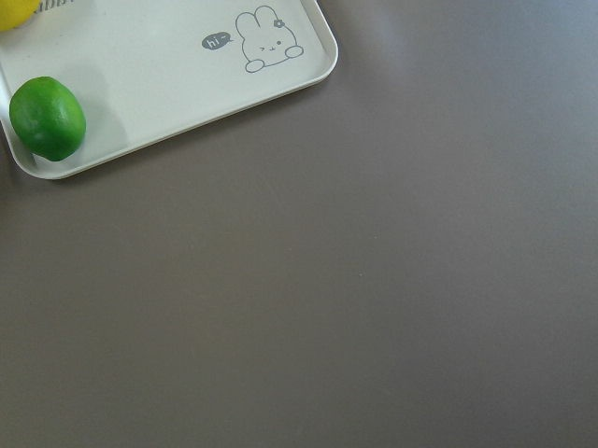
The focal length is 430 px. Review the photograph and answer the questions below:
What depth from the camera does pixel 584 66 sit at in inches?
17.63

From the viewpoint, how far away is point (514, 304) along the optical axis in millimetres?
396

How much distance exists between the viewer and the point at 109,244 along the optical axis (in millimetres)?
375

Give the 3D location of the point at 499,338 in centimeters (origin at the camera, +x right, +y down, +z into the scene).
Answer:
(17.9, 10.0, 38.9)

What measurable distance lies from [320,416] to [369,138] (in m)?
0.253

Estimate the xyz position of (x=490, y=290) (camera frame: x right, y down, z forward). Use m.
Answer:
(0.174, 0.059, 0.396)

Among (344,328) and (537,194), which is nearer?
(344,328)

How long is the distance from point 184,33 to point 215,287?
24.4cm

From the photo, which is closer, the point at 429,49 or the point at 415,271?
the point at 415,271

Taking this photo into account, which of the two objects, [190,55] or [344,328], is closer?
[344,328]

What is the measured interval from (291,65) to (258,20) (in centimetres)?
5.8

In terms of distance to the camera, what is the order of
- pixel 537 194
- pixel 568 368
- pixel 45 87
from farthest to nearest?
pixel 537 194 > pixel 568 368 > pixel 45 87

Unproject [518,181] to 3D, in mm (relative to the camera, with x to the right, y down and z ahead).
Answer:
(211, -43, 418)

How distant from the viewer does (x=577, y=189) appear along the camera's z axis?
1.384 ft

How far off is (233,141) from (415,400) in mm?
281

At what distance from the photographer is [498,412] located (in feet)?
1.238

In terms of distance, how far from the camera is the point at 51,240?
37.2cm

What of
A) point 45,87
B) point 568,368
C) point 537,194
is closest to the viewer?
point 45,87

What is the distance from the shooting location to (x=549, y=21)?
45.4cm

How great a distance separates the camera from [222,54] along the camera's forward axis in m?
0.415

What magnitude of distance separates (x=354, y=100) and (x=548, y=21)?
0.231 meters

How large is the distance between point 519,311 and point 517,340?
26mm

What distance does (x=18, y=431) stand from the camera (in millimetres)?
343
